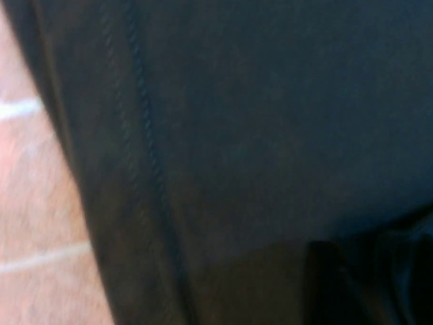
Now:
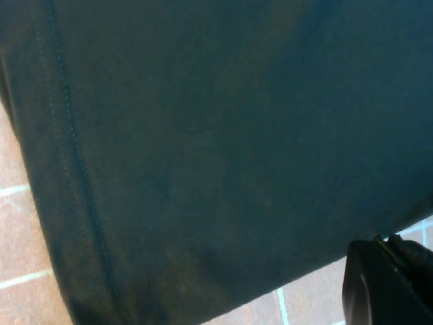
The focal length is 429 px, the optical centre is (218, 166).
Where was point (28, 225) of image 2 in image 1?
[82, 303]
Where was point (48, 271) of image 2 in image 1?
out of view
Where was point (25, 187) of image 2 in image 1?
[78, 248]
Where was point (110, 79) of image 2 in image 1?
[209, 82]
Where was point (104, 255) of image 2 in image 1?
out of view
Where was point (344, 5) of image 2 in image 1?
out of view
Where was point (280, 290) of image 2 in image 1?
out of view
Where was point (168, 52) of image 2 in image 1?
[302, 35]
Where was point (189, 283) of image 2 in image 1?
out of view
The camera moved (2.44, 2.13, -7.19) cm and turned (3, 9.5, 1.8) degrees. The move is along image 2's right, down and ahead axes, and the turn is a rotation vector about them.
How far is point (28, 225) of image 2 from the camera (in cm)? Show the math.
Same point in image 1: (82, 303)
Lens distortion: small
Without the rotation = (82, 303) rotated by (-3, -9.5, -1.8) degrees = (0, 345)
Disparity in y = 345 - 225 = 120 px
Pixels from centre = 345 - 166 = 179 px
Depth = (focal length * move down - pixels from centre * move ahead) / disparity = (429 * 2.13 - 179 * (-7.19)) / 120 = (913.77 - (-1287.01)) / 120 = 2200.78 / 120 = 18.3 cm
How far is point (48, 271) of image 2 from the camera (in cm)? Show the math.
Same point in image 1: out of view, so can't triangulate
Estimated depth ~ 19.0 cm
